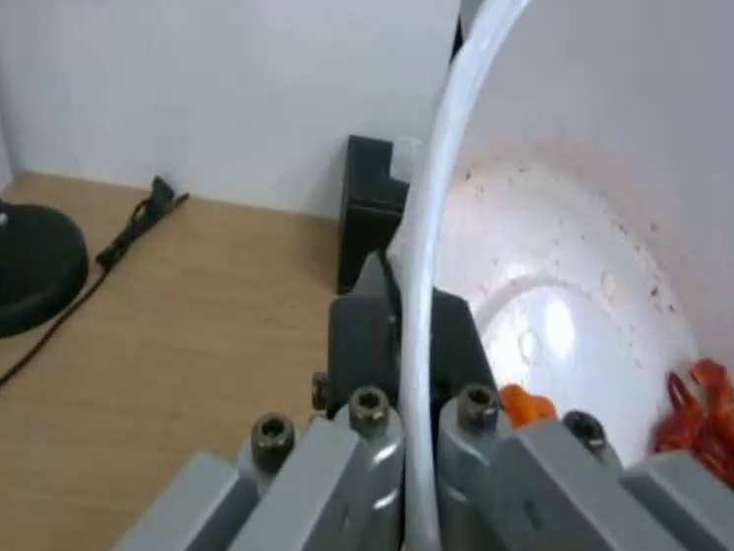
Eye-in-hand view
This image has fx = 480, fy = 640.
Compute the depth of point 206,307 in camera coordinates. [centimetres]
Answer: 52.0 centimeters
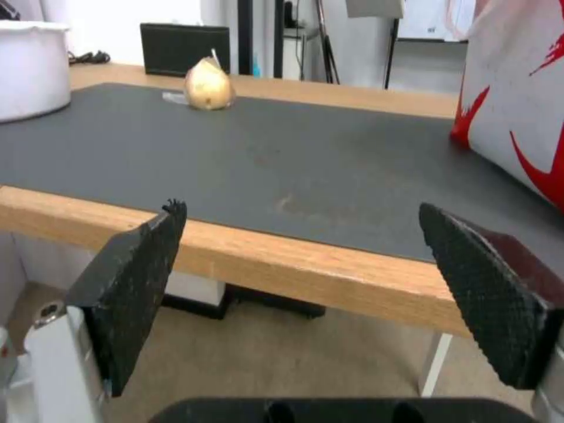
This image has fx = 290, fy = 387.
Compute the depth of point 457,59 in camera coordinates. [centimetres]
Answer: 267.5 centimeters
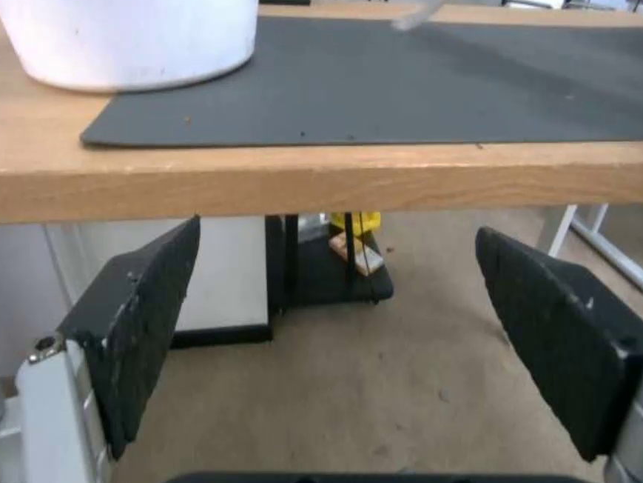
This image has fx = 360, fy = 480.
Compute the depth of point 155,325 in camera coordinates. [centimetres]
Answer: 9.7 centimeters
